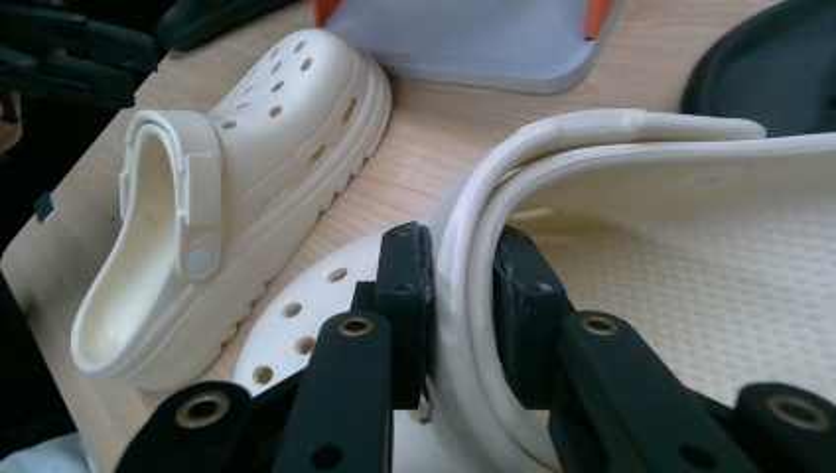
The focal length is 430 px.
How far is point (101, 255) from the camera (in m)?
0.381
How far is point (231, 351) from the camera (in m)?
0.268
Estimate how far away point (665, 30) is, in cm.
23.9
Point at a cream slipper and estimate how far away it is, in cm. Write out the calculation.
Pixel: (235, 172)
Edges: (78, 363), (331, 33)
Size in the image = √((331 − 78)² + (363 − 33)²) = 416 px
Physical size ≈ 24.3 cm
Depth = focal length × physical size ÷ size in the image = 430 × 24.3 ÷ 416 = 25.1 cm
